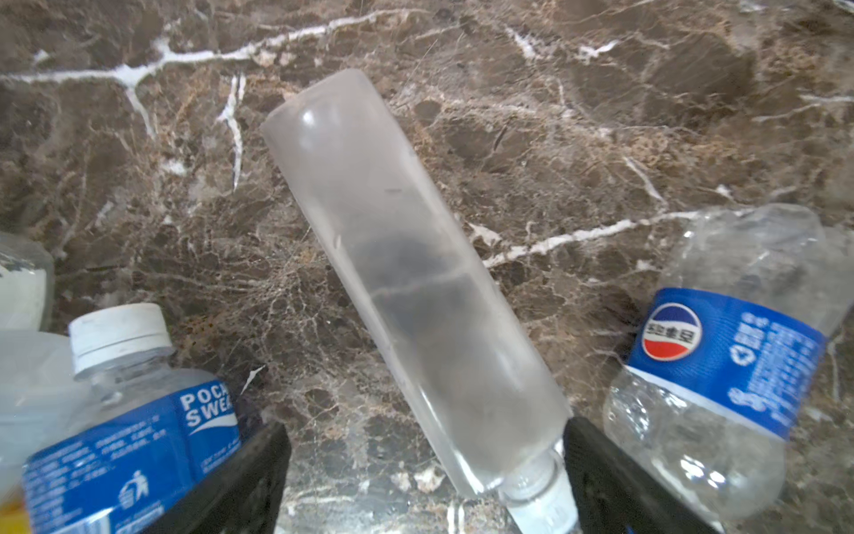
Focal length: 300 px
If we keep only the pixel columns to the right of the Pepsi bottle at (x=720, y=369)'s center, is the Pocari bottle at (x=130, y=430)'s center kept?
Answer:
No
Moving a pointer rightward across the image, is the Pocari bottle at (x=130, y=430) reached after the Pepsi bottle at (x=720, y=369)?
Answer:
No
Which of the frosted bottle at (x=406, y=277) or the Pepsi bottle at (x=720, y=369) has the larger y coordinate if y increases upward in the image?
Answer:
The frosted bottle
